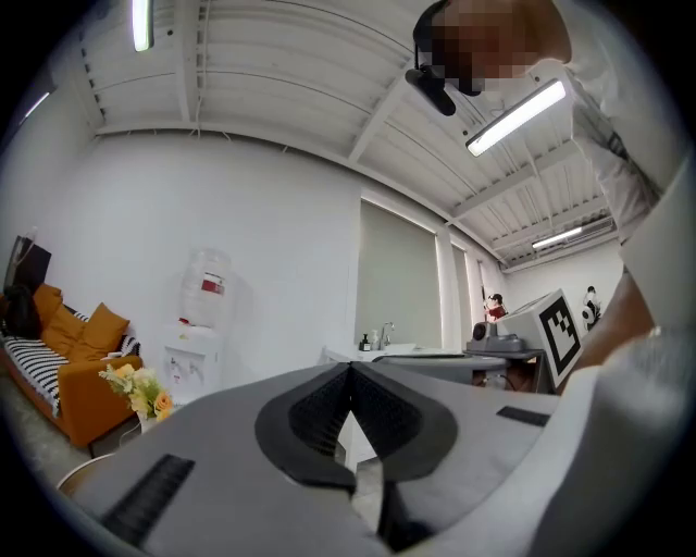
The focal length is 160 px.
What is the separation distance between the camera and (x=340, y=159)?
168.4 centimetres

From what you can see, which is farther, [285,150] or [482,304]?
[482,304]

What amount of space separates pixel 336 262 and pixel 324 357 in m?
0.838

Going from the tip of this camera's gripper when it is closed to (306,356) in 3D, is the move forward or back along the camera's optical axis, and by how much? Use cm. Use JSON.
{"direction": "forward", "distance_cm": 108.2}

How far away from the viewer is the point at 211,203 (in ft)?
3.682

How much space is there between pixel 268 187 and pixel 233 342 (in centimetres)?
140.8

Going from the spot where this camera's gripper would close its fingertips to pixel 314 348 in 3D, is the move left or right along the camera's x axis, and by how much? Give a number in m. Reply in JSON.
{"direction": "left", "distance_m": 0.281}

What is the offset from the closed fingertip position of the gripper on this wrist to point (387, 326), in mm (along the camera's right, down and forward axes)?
(346, 391, 1344)

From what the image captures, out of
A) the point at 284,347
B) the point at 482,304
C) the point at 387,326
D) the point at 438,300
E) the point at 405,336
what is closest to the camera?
the point at 284,347

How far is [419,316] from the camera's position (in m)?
1.957

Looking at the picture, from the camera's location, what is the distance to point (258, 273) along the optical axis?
1.192m

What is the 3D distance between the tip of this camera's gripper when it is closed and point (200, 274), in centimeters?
110.0

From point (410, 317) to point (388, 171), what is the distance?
1.955 m

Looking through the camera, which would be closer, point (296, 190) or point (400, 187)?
point (296, 190)

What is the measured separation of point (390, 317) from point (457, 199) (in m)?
2.262

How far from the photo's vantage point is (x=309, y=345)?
4.020 feet

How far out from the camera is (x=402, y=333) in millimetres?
1761

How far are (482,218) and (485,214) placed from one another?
0.336 ft

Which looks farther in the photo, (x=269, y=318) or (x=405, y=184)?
(x=405, y=184)

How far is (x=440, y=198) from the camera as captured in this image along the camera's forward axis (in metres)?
2.327

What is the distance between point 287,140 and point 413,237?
2078mm

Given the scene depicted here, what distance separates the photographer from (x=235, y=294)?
3.543ft

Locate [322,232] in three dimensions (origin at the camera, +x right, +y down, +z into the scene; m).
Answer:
(-0.256, -0.447, 1.535)

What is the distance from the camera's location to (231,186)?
48.53 inches

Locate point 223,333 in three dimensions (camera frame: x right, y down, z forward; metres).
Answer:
(-0.893, 0.391, 0.971)

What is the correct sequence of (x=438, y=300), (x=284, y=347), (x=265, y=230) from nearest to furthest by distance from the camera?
(x=284, y=347), (x=265, y=230), (x=438, y=300)

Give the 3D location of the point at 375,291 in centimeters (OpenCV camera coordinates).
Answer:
(28.4, 13.3, 173.3)
